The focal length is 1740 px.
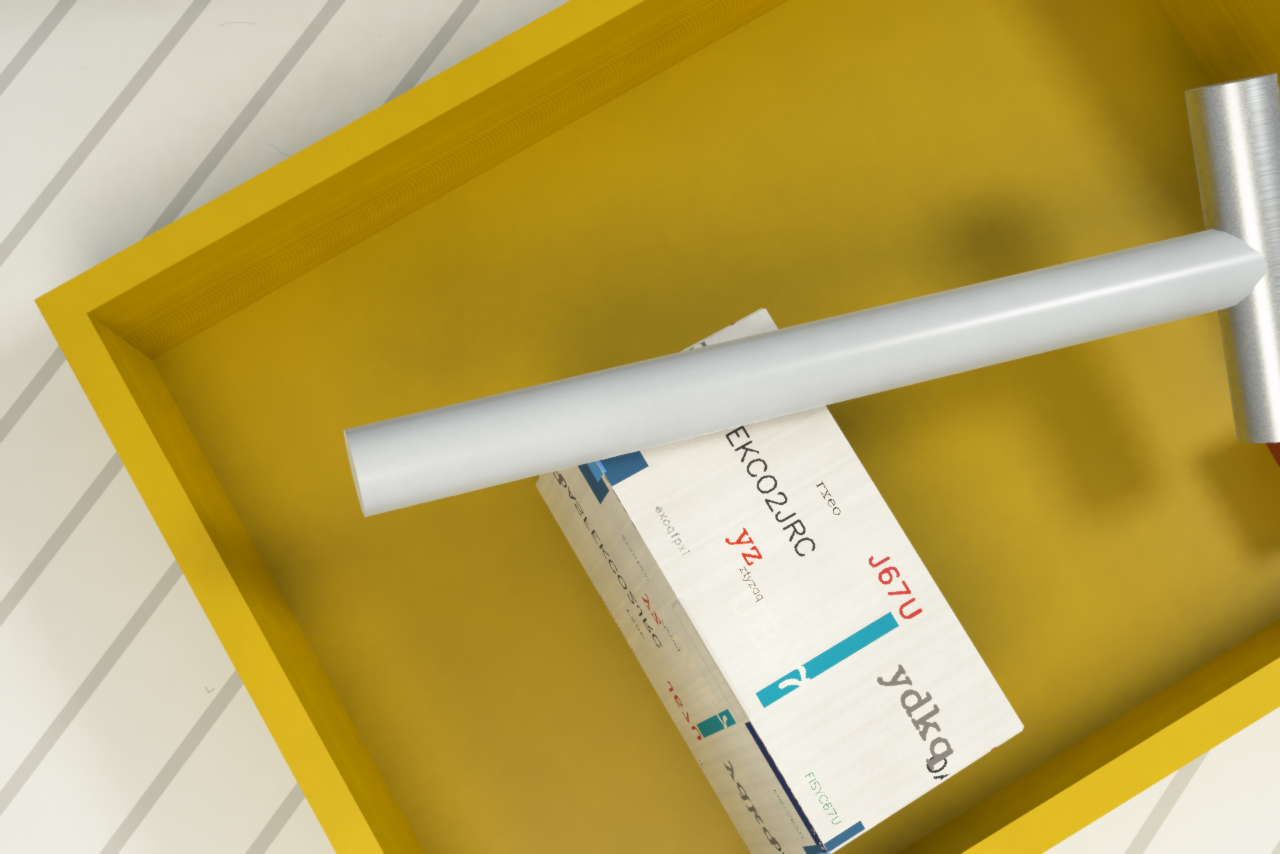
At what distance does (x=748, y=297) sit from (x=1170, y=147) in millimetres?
161

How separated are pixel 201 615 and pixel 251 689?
0.285 ft

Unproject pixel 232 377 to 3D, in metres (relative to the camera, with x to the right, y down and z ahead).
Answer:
(-0.143, -0.017, 0.610)

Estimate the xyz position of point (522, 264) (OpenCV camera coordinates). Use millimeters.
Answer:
(-42, -57, 617)

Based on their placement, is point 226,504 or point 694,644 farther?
point 226,504

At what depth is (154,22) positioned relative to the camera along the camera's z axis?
635 mm

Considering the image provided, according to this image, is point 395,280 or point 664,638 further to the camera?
point 395,280

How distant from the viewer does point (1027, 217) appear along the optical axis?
618 millimetres

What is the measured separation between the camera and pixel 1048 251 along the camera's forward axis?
24.26 inches

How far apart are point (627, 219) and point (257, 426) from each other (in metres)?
0.149

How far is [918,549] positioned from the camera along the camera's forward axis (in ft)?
1.965

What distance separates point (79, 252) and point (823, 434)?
0.283 meters

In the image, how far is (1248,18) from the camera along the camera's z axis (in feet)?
1.902

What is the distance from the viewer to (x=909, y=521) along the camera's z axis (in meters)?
0.601

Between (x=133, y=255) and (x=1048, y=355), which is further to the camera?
(x=1048, y=355)

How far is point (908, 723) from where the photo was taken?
0.496 m

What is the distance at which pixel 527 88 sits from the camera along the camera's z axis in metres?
0.571
